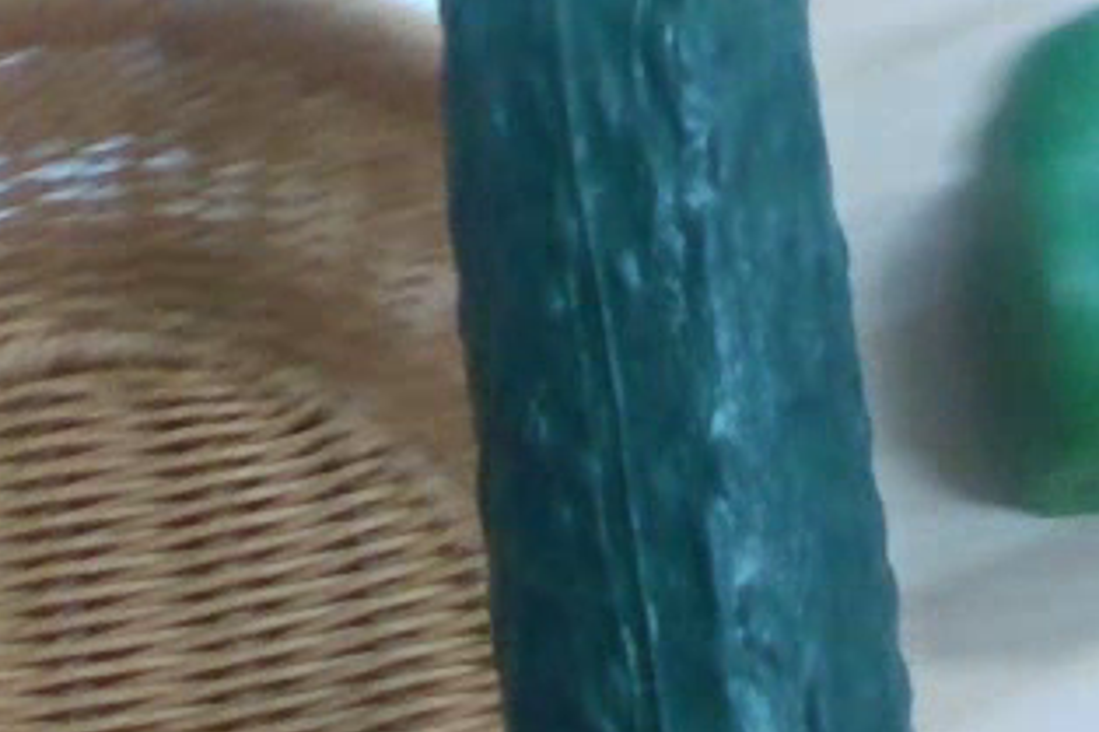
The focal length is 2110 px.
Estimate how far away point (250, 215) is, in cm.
37.8
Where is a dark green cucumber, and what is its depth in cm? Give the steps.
Position in the image: (694, 586)
Edges: (487, 544), (876, 497)
Span in pixels = sqrt((876 - 487)^2 + (544 - 497)^2) = 392 px
Physical span: about 3.0 cm
Distance from the camera = focal length * physical span / span in pixels = 2110 * 3.0 / 392 = 16.1 cm
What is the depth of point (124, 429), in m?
0.392
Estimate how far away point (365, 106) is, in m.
0.353
